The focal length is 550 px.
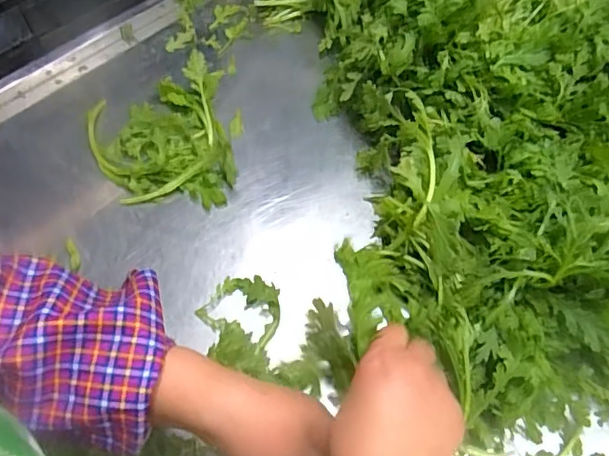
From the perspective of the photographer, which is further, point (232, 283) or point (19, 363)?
point (232, 283)

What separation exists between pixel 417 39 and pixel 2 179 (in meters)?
0.473

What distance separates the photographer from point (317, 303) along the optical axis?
43.1 cm

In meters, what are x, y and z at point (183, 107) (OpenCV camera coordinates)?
(-0.141, -0.140, 0.636)

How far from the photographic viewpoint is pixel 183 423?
0.339 m

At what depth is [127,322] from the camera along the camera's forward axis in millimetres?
339

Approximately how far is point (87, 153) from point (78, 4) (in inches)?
8.53

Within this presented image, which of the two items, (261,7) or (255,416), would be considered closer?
(255,416)

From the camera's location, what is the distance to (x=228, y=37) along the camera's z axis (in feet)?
2.352

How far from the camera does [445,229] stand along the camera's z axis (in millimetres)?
438

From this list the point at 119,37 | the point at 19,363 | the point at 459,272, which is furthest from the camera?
the point at 119,37

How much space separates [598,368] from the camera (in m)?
0.436

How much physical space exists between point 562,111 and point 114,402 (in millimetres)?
422

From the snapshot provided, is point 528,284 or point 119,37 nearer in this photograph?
point 528,284

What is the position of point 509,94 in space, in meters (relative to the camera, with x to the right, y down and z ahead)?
(0.184, -0.120, 0.491)

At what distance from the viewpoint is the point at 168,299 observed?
0.519 meters

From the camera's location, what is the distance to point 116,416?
12.95 inches

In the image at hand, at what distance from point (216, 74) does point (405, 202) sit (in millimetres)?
333

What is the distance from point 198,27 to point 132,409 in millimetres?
549

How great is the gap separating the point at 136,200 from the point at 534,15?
441 millimetres

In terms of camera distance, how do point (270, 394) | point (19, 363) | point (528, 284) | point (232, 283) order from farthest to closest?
point (232, 283), point (528, 284), point (270, 394), point (19, 363)

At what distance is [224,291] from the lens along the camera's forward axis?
51.3 centimetres

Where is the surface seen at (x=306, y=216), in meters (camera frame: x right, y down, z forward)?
(0.002, -0.012, 0.567)
